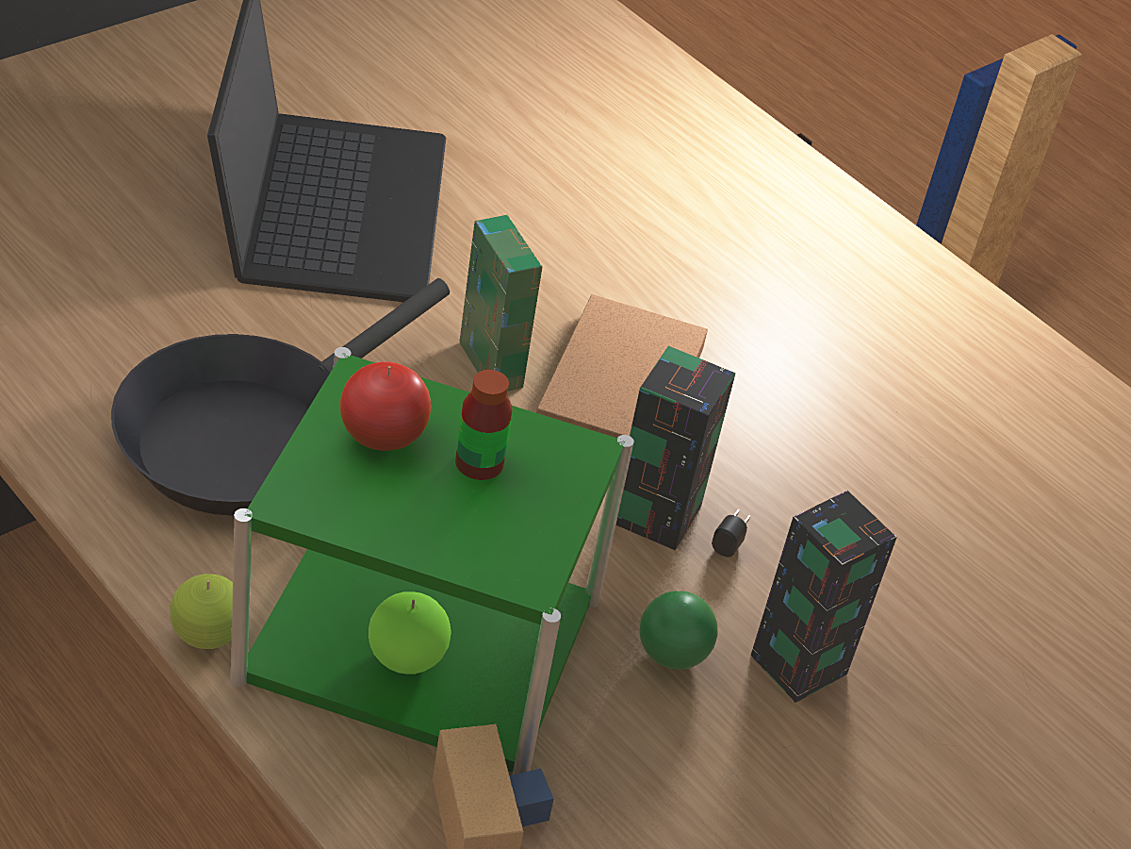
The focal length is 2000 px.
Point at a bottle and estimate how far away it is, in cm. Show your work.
Pixel: (484, 426)
Endpoints: (460, 421), (509, 428)
Size in pixels = sqrt((509 - 460)**2 + (428 - 421)**2) = 49 px
True size ~ 4.2 cm
Distance from the camera = focal length * true size / size in pixels = 2000 * 4.2 / 49 = 171.4 cm
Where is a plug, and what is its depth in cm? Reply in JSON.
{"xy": [729, 535], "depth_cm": 197.8}
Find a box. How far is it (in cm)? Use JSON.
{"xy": [613, 364], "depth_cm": 214.3}
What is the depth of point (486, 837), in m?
1.642
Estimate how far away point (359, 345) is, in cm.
208.0
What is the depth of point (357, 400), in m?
1.692
